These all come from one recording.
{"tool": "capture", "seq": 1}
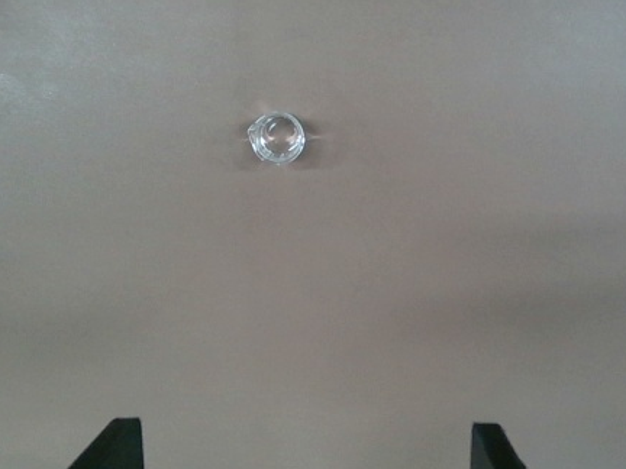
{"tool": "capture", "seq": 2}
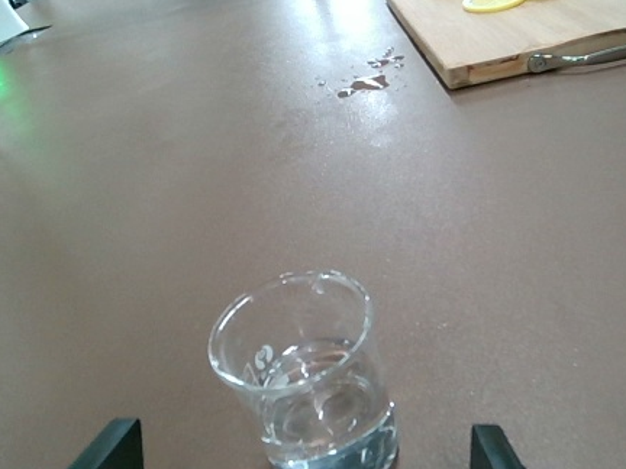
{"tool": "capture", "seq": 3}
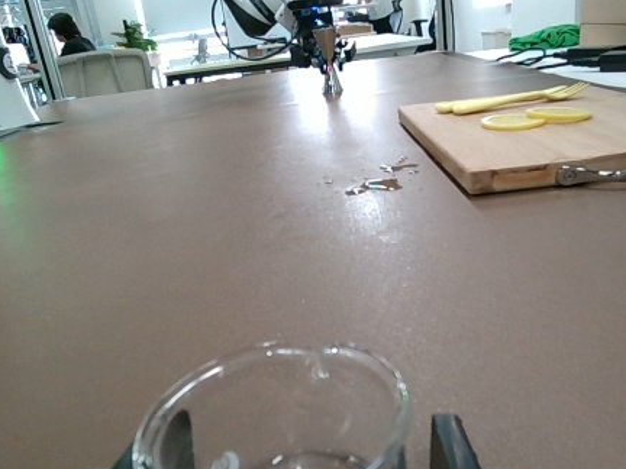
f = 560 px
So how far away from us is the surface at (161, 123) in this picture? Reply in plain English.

Looks like 94.0 cm.

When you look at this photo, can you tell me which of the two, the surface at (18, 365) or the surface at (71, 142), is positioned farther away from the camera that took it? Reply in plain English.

The surface at (71, 142) sits farther back.

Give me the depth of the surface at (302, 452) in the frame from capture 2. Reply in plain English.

The depth is 16.1 cm.

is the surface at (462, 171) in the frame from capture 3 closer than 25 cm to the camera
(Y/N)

N

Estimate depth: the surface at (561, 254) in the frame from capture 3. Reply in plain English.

Looks like 27.6 cm.

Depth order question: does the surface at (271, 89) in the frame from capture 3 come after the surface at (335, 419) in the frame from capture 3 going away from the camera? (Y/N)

Y

